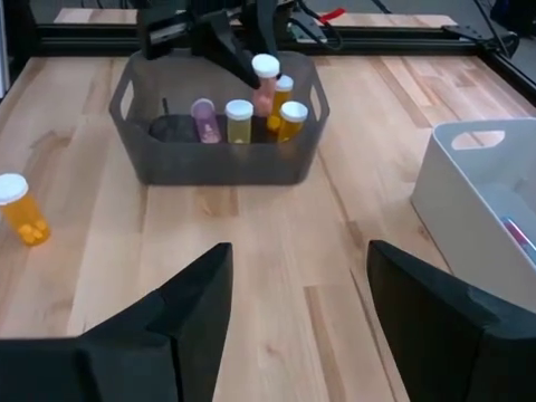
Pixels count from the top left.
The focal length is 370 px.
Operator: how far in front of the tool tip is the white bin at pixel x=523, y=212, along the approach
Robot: It's 0.242 m.
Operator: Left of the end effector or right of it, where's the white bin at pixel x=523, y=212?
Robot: For the white bin at pixel x=523, y=212, it's right.
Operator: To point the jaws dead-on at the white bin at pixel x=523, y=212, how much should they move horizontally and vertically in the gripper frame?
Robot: The gripper should go 0.241 m right and 0.086 m down.
